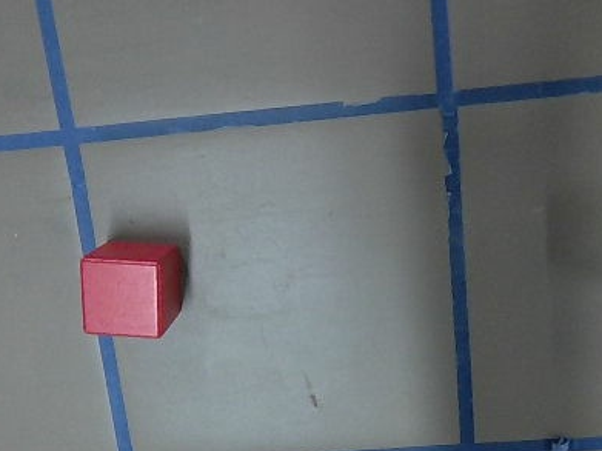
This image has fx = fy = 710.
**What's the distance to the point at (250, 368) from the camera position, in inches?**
Somewhere near 19.1in.

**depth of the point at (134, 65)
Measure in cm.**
It's about 45.4cm away.

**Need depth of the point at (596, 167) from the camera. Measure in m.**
About 0.446m from the camera.

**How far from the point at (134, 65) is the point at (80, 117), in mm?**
Roughly 49mm in a straight line.

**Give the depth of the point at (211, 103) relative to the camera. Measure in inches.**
Roughly 17.9in.

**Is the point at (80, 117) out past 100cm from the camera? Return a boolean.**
False

